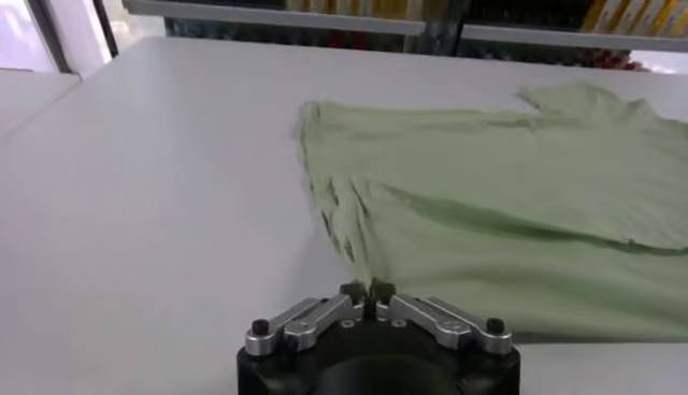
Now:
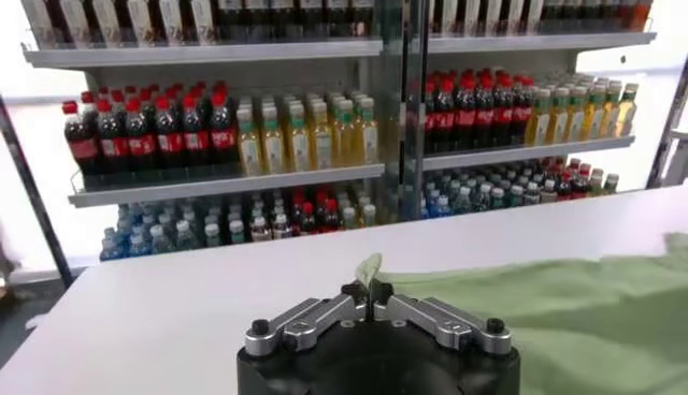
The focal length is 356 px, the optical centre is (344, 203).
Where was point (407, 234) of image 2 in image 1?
[420, 61]
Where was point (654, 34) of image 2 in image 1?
out of view
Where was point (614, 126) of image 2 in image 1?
out of view
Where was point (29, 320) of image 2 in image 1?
hidden
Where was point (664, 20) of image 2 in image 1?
out of view
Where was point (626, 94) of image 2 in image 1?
out of view
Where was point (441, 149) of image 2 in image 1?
[488, 16]
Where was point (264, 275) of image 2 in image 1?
[288, 64]
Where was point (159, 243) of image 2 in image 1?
hidden
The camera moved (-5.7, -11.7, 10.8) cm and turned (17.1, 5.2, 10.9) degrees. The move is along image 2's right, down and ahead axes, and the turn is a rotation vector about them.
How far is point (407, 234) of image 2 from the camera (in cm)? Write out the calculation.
In image 1: (420, 61)
Lens distortion: small
Without the rotation = (420, 61) rotated by (-17.1, -5.2, -10.9) degrees = (366, 167)
Parallax in y = 167 - 234 = -67 px
Pixels from centre = 167 - 203 = -36 px
Depth = (focal length × move down - pixels from centre × move ahead) / parallax = (356 × (-11.7) - (-36) × 10.8) / (-67) = (-4165.2 - (-388.8)) / (-67) = -3776.4 / (-67) = 56.4 cm
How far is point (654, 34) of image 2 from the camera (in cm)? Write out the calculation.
In image 1: out of view, so can't triangulate
Estimated depth ≈ 119.7 cm
